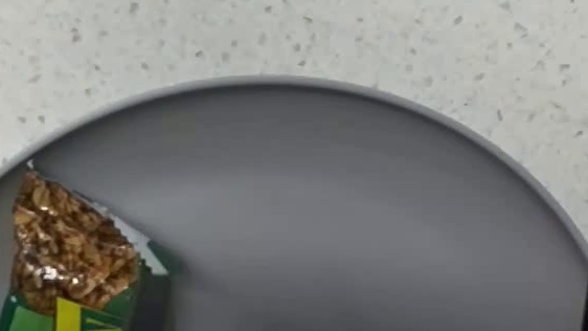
If you measured straight from point (488,102) to point (520,269) with a ruler, what would you get?
[1] 3 cm [2] 6 cm
[2] 6 cm
What's the distance to point (148,295) from the camera position?
[1] 14 cm [2] 2 cm [3] 7 cm [4] 3 cm
[1] 14 cm
Find the depth of point (529,289).
[1] 14 cm [2] 108 cm [3] 27 cm [4] 54 cm
[3] 27 cm
Report the depth value at point (488,102).
[1] 26 cm [2] 7 cm [3] 11 cm [4] 17 cm
[1] 26 cm
farther from camera: point (50,218) or point (520,269)?
[1] point (50,218) [2] point (520,269)
[2] point (520,269)
